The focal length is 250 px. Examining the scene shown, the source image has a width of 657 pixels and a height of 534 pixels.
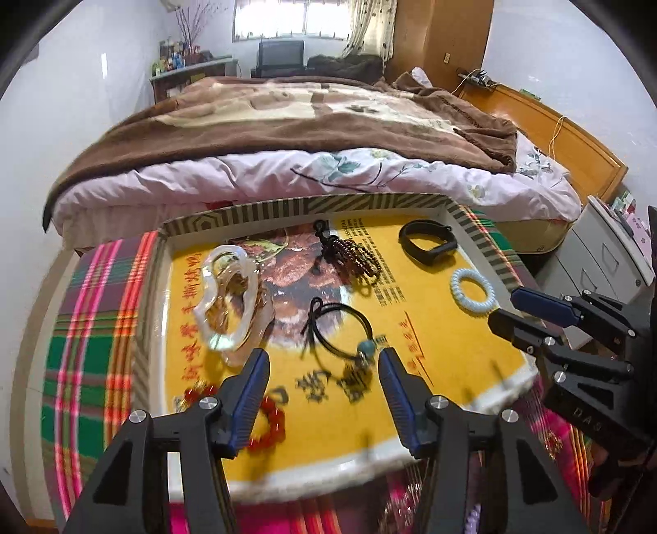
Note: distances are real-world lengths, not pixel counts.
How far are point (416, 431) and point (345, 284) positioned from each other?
0.506 ft

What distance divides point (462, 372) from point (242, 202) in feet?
1.58

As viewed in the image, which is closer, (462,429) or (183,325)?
(462,429)

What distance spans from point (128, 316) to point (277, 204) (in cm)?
17.9

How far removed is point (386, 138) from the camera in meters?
0.61

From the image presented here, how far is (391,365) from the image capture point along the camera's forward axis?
4.02 inches

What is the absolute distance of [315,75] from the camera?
1.62 m

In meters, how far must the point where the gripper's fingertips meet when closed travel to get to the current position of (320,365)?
0.04

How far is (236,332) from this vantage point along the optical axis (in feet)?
0.47

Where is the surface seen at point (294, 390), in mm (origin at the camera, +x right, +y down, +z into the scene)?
(-21, 69, 158)

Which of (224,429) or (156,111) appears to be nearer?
(224,429)

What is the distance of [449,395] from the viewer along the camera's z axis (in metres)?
0.16

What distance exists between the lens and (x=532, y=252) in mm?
711

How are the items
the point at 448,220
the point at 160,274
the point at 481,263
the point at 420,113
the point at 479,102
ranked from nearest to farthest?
1. the point at 160,274
2. the point at 481,263
3. the point at 448,220
4. the point at 420,113
5. the point at 479,102

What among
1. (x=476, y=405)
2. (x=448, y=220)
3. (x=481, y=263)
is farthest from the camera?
(x=448, y=220)

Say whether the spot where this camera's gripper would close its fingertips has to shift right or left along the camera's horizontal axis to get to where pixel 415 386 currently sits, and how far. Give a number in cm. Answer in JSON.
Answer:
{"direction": "right", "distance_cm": 3.4}

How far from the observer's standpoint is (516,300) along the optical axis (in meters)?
0.15

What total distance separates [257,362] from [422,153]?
692mm

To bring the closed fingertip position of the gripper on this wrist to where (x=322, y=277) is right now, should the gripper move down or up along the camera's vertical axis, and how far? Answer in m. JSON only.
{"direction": "up", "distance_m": 0.043}

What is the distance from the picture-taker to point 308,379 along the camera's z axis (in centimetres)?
16.3

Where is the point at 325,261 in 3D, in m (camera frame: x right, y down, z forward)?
(0.000, -0.023, 0.228)

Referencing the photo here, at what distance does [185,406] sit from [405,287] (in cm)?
20.2

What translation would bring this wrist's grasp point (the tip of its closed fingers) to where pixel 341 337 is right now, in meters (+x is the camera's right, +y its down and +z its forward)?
(0.012, 0.003, 0.053)

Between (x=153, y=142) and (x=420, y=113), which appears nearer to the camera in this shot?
(x=153, y=142)

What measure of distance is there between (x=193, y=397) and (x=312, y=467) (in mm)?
91

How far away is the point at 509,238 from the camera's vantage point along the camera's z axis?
659 mm

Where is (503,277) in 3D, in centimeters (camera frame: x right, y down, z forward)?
(18.3, -1.0, 21.3)
